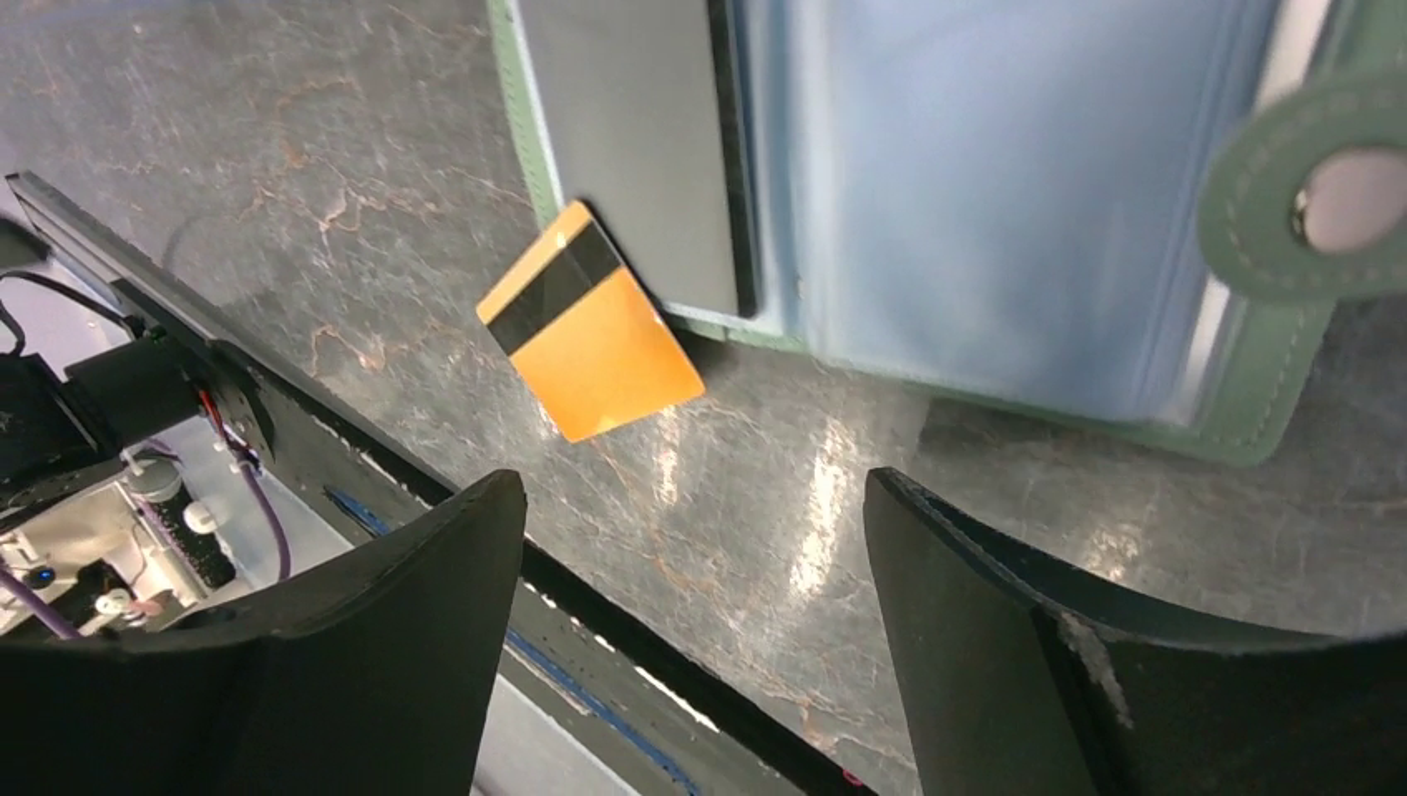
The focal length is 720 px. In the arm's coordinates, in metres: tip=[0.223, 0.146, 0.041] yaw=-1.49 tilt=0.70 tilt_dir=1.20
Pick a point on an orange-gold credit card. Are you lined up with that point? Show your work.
Orange-gold credit card: pixel (569, 315)
Going straight down, the gripper lands at: (780, 408)
Gap right in the picture ≈ -0.063 m
Gap up in the picture ≈ 0.008 m
Picture right, in the arm's axes = (cos(yaw), sin(yaw)) = (cos(-1.49), sin(-1.49)) = (0.081, -0.997)
Picture up, in the arm's axes = (-sin(yaw), cos(yaw)) = (0.997, 0.081)
Move = gap right * picture right + gap up * picture up = -0.063 * (0.081, -0.997) + 0.008 * (0.997, 0.081) = (0.003, 0.063) m
New position = tip + move = (0.223, 0.146) + (0.003, 0.063) = (0.226, 0.209) m
Length of the move = sqrt(0.003^2 + 0.063^2) = 0.063 m
Lined up (within 0.02 m)? 0.063 >= 0.02, so no
